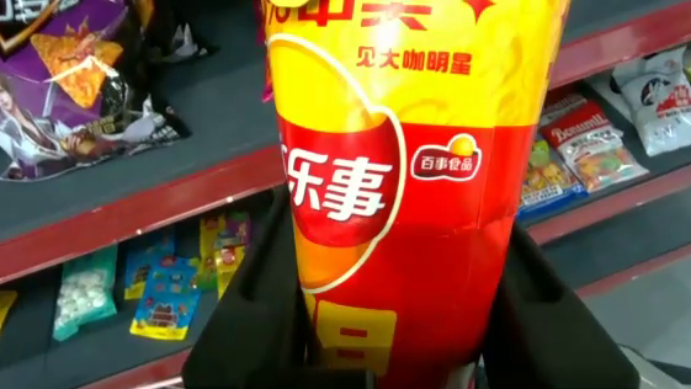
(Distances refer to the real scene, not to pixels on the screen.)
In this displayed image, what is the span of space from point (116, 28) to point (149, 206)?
173 millimetres

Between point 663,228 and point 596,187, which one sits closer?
point 596,187

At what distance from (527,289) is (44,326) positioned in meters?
0.995

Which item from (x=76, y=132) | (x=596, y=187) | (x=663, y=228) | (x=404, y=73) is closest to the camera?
(x=404, y=73)

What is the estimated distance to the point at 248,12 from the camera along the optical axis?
53.0 cm

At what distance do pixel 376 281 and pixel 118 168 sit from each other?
413mm

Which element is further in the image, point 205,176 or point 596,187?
point 596,187

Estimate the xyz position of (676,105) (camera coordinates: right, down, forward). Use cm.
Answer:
(65.4, -17.6, 75.2)

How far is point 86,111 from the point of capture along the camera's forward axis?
0.370 metres

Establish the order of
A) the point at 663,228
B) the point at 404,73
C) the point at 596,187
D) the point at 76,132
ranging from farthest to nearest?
the point at 663,228, the point at 596,187, the point at 76,132, the point at 404,73

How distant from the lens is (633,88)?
769mm

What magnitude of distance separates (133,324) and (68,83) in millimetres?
511

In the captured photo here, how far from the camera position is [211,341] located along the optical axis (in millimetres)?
67

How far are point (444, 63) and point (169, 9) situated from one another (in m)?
0.484

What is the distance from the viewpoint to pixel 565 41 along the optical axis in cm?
36.8

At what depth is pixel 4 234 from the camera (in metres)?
0.388

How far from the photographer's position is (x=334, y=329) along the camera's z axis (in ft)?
0.244

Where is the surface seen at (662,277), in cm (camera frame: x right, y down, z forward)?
(86.2, 22.6, 103.8)

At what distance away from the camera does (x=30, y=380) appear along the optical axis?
29.35 inches

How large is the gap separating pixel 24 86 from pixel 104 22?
9.2 centimetres

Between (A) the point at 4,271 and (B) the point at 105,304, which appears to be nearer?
(A) the point at 4,271

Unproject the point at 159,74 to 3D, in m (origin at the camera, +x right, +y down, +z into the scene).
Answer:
(-0.228, -0.148, 0.490)

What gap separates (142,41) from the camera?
405mm
